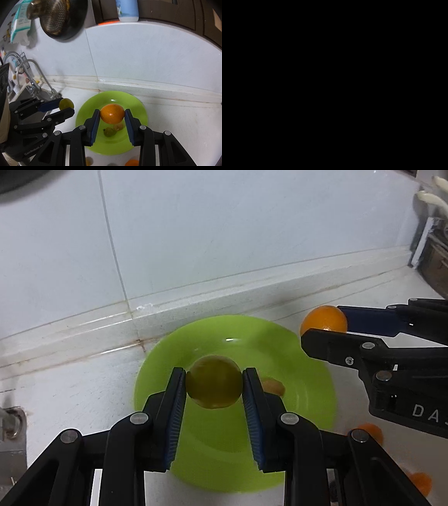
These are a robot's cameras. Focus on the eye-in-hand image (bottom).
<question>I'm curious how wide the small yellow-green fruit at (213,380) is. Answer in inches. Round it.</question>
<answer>1 in</answer>
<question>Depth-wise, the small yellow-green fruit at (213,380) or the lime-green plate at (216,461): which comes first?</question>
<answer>the small yellow-green fruit</answer>
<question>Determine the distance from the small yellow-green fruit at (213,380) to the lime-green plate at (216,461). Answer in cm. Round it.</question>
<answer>13 cm</answer>
